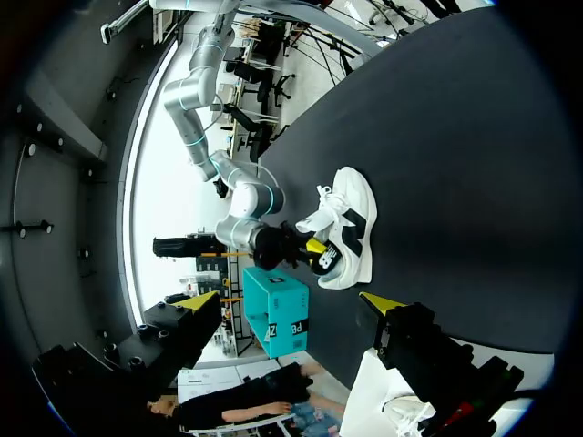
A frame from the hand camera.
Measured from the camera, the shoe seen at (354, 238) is 39 centimeters away.
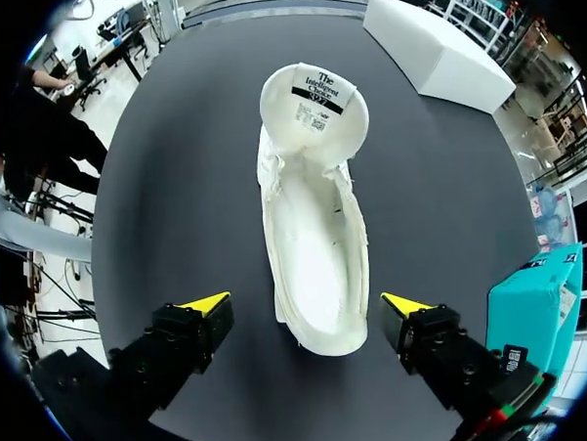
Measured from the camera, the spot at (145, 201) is 26 centimeters away.
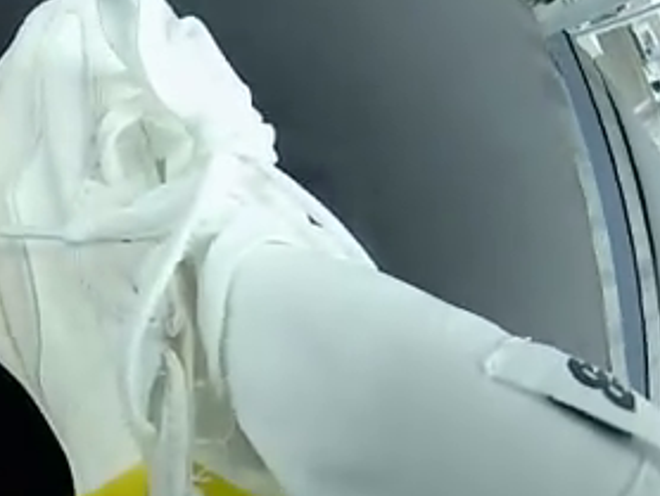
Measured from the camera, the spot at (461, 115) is 42 centimeters away.
